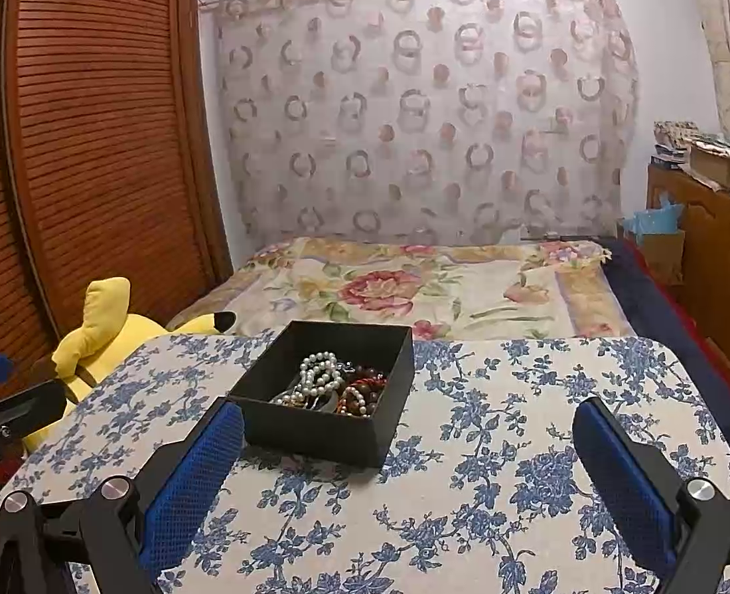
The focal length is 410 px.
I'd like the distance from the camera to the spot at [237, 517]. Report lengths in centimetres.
26.9 centimetres

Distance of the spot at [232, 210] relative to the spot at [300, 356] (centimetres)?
218.9 centimetres

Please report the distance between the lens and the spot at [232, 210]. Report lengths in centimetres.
239.8 centimetres

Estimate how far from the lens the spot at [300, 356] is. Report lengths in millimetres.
429 millimetres

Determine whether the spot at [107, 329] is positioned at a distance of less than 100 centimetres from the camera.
Yes

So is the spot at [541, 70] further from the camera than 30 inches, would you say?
Yes

